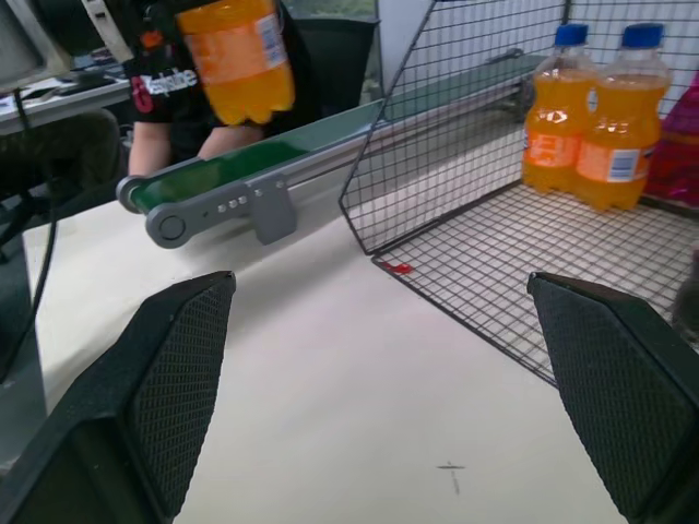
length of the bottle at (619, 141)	15.7 centimetres
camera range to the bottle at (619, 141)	37.5 centimetres
